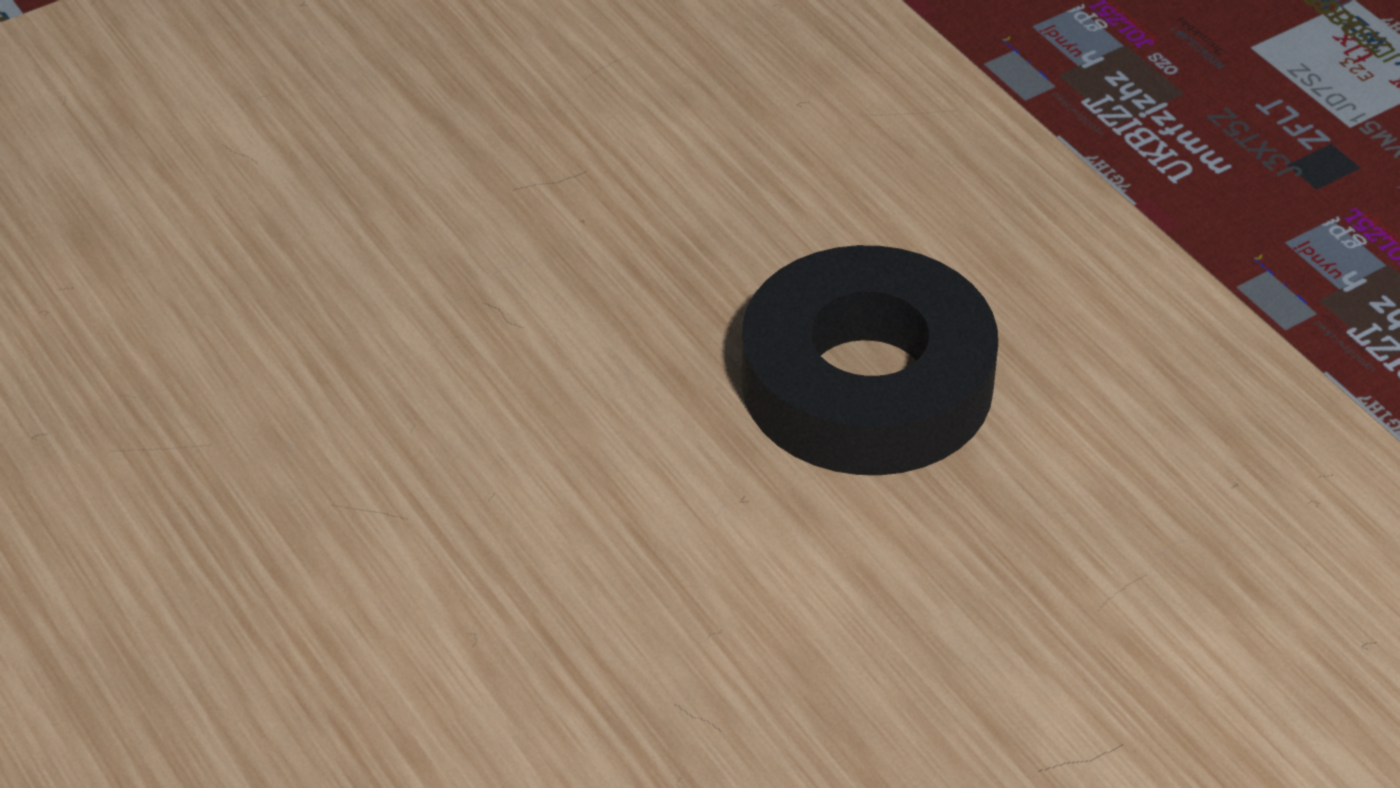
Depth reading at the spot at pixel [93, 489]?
73.2cm

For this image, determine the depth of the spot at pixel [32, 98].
84.2cm

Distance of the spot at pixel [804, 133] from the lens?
83.0cm

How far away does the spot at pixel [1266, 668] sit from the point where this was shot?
68.9cm

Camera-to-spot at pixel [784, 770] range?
66.8cm

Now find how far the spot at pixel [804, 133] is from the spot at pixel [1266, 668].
23.1cm

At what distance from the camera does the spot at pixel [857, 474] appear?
73.4cm

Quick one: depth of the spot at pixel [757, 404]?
74.1cm

